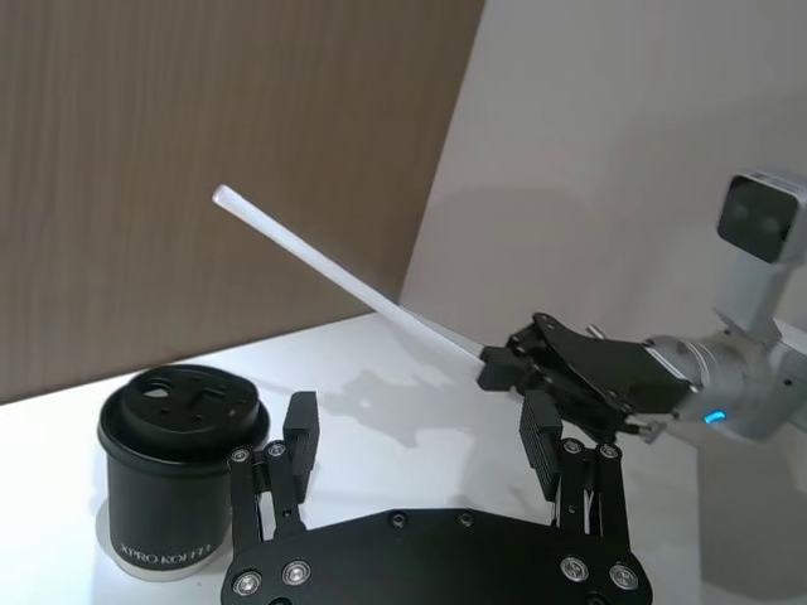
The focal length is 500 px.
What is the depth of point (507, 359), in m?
0.318
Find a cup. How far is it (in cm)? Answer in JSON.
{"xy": [177, 468], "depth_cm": 25.0}
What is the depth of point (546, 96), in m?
0.705
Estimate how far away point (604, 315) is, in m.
0.735
